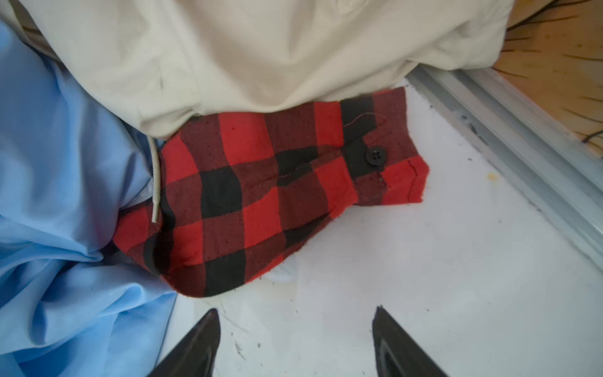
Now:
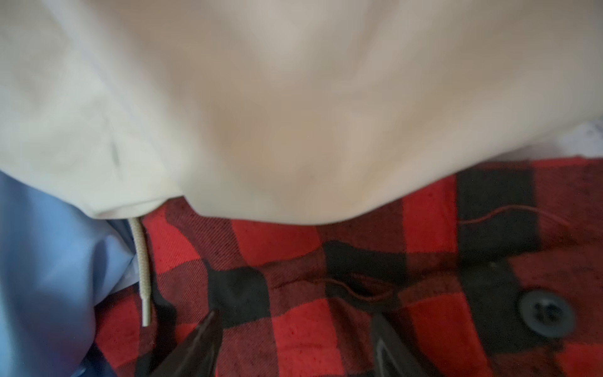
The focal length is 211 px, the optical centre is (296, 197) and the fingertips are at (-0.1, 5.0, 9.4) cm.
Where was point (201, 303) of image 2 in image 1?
[195, 207]
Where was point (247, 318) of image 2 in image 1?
[226, 211]
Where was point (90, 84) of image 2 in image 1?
[154, 48]
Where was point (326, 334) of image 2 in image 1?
[274, 209]
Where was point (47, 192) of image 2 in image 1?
[112, 110]
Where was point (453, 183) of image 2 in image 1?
[339, 107]
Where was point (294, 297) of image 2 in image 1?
[258, 194]
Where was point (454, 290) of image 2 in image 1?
[338, 155]
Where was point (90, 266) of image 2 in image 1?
[125, 171]
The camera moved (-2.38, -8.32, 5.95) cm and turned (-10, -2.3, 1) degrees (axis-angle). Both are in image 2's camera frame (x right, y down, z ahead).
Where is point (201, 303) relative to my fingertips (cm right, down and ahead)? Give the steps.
Same point in image 1: (195, 207)
Lens distortion: small
Corrected for the turn = (195, 207) rotated by (10, 2.3, -1) degrees = (205, 172)
Disparity in y = 172 − 303 = -131 px
Pixels from centre = 172 − 197 = -25 px
Depth = (focal length × move down − pixels from centre × move ahead) / disparity = (211 × (-8.32) − (-25) × 5.95) / (-131) = (-1755.52 − (-148.75)) / (-131) = -1606.77 / (-131) = 12.3 cm
Right of the camera ≈ -5.5 cm
Down from the camera ≈ 5.8 cm
From the fingertips = (right, down, depth) − fingertips = (-5.5, 5.8, 12.3) − (-0.1, 5.0, 9.4) = (-5.4, 0.8, 2.9) cm
Between the fingers? no
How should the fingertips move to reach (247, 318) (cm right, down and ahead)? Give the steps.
Same point in image 1: (226, 211)
Lens distortion: small
Corrected for the turn = (226, 211) rotated by (10, 2.3, -1) degrees = (235, 175)
Disparity in y = 175 − 318 = -143 px
Pixels from centre = 175 − 197 = -22 px
Depth = (focal length × move down − pixels from centre × move ahead) / disparity = (211 × (-8.32) − (-22) × 5.95) / (-143) = (-1755.52 − (-130.9)) / (-143) = -1624.62 / (-143) = 11.4 cm
Right of the camera ≈ -2.6 cm
Down from the camera ≈ 6.1 cm
From the fingertips = (right, down, depth) − fingertips = (-2.6, 6.1, 11.4) − (-0.1, 5.0, 9.4) = (-2.5, 1.1, 2.0) cm
Between the fingers? no
